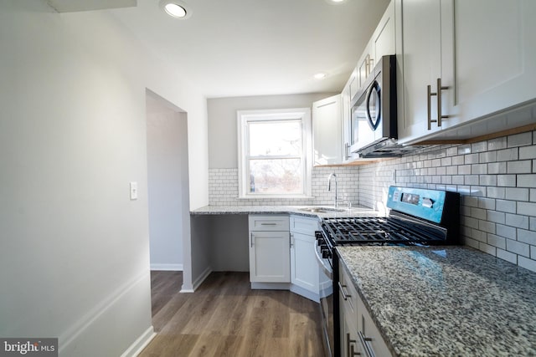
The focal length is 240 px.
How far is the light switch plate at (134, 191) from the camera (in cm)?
170.2
